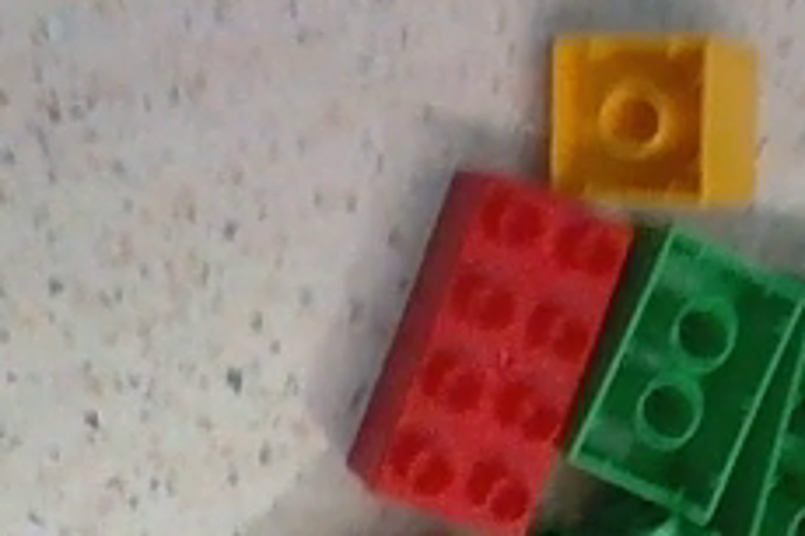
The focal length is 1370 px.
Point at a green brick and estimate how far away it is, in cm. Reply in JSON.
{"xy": [701, 324], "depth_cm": 26.5}
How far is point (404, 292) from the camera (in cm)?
26.9
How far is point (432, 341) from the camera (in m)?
0.251
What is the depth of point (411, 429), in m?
0.250
